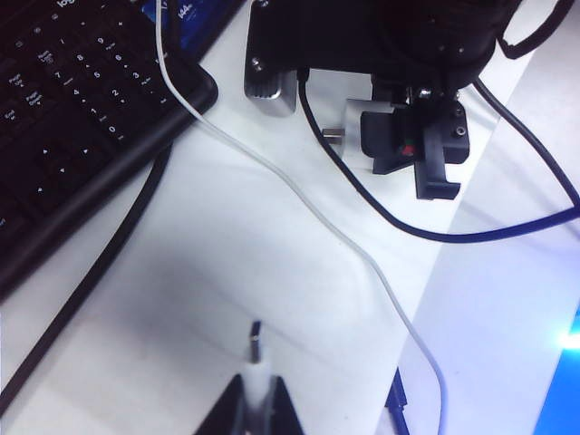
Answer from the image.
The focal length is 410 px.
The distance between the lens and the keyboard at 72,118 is 11.2 inches.
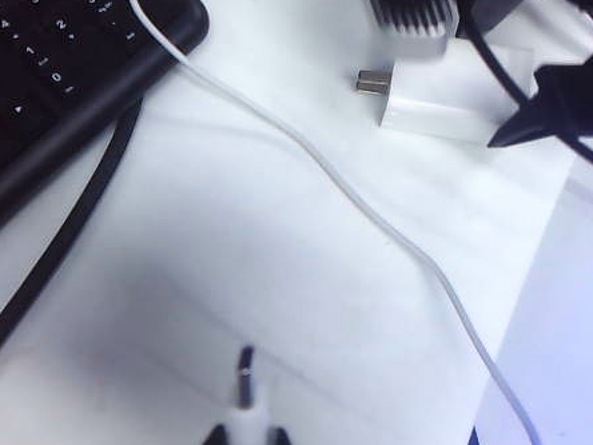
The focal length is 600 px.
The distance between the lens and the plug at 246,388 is 3.8 inches.
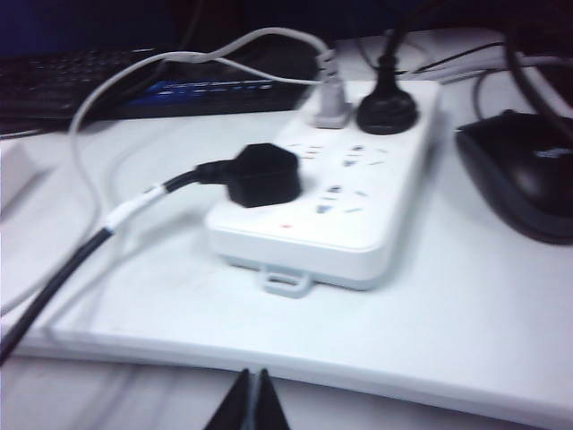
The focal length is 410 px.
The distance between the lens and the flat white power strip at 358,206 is 7.4 inches.
